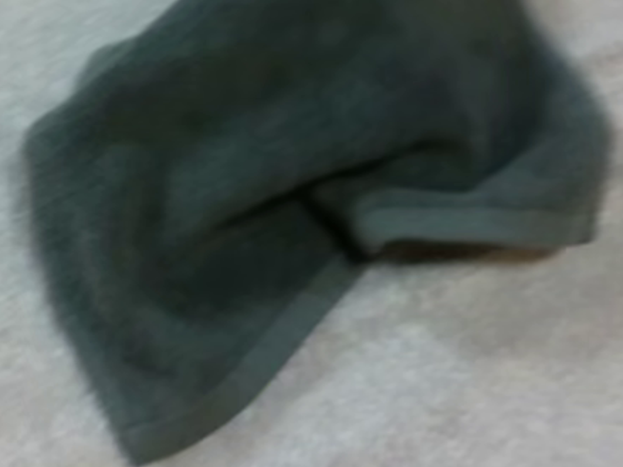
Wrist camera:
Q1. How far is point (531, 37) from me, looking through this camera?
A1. Maybe 393 mm.

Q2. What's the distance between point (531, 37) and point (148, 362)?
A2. About 226 mm apart.

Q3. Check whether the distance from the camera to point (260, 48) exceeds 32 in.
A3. no

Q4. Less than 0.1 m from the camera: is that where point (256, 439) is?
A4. no

